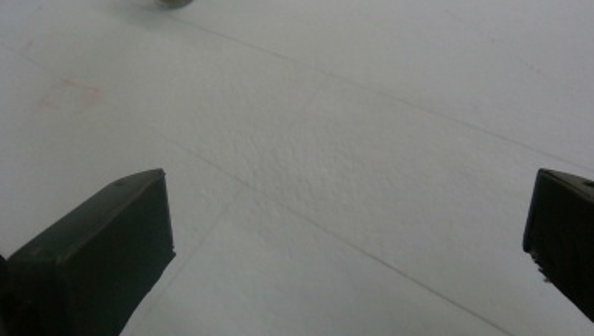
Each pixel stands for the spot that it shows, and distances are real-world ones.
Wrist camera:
Distance between the point at 97,185 and the point at 553,266 please
Tell me briefly.
About 23.7 centimeters.
Distance between the point at 35,25 and the point at 250,122 please
Tell me briefly.
About 25.4 centimeters.
Distance between the point at 387,111 and the point at 384,251 please
Tell me briefly.
About 8.6 centimeters.
From this vantage point, how far off is the point at 97,185? Tell me briefly.
Estimated at 22.9 centimeters.
What's the distance from my viewpoint to the point at 250,122? Tell me briefly.
It's 23.0 centimeters away.
